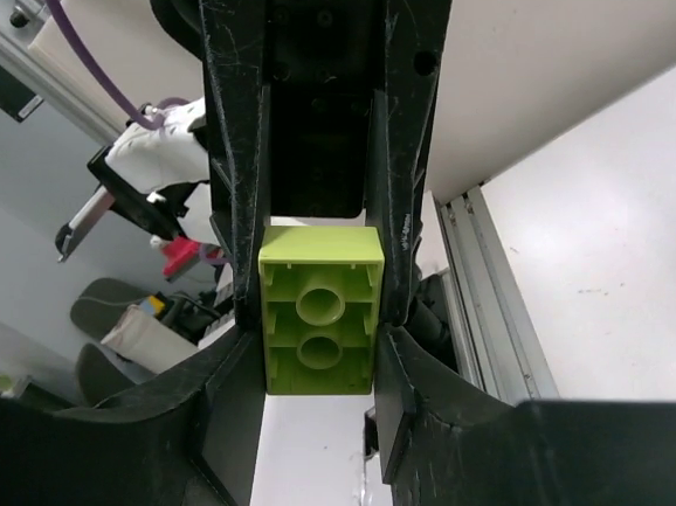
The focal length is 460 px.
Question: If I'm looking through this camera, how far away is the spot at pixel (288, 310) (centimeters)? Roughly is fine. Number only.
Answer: 12

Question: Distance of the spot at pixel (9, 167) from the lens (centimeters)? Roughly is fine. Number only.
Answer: 220

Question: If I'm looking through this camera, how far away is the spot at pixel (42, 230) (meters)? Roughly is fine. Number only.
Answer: 2.37

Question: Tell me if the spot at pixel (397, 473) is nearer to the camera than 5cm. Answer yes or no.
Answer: No.

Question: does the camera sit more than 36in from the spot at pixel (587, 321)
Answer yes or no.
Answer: No.

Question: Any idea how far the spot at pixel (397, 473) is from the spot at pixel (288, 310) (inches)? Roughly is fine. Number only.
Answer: 2

